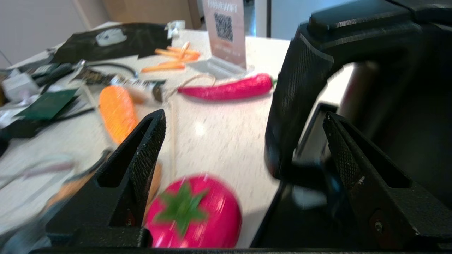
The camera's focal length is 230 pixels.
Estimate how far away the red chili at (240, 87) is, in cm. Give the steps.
True span ≈ 13.5 cm
Endpoints: (191, 96), (272, 82)
Span in the image = √((272 - 191)² + (96 - 82)²) = 82 px
Depth = focal length × true span / span in the image = 230 × 13.5 / 82 = 37.9 cm
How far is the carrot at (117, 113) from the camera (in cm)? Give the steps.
True span ≈ 4.7 cm
Endpoints: (102, 118), (134, 108)
Span in the image = √((134 - 102)² + (118 - 108)²) = 34 px
Depth = focal length × true span / span in the image = 230 × 4.7 / 34 = 31.8 cm
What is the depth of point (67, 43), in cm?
63.8
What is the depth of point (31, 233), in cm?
21.1
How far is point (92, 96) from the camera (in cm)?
41.8
